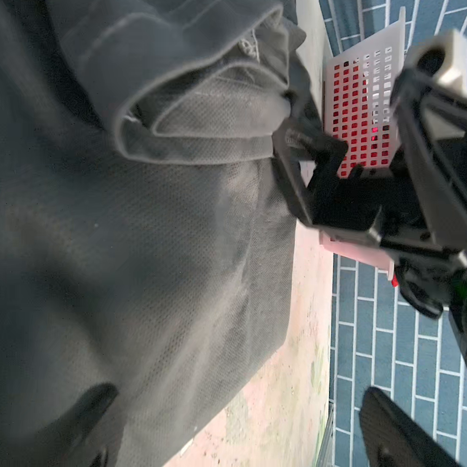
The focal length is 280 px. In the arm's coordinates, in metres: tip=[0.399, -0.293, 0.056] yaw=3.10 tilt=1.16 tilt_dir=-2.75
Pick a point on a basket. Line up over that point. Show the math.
Basket: at (362, 106)
Where the gripper would land: (153, 375)
Error right in the image ≈ 0.389 m
Error up in the image ≈ 0.207 m
Image right, in the arm's axes = (cos(yaw), sin(yaw)) = (cos(3.10), sin(3.10)) = (-0.999, 0.042)
Image up, in the arm's axes = (-sin(yaw), cos(yaw)) = (-0.042, -0.999)
Move = error right × image right + error up × image up = 0.389 × (-0.999, 0.042) + 0.207 × (-0.042, -0.999) = (-0.397, -0.190) m
Goal = tip + move = (0.399, -0.293) + (-0.397, -0.190) = (0.002, -0.483) m
Distance to move = √((-0.397)² + (-0.190)²) = 0.440 m
Lined up before moving (within 0.02 m)? 0.440 ≥ 0.02, so no
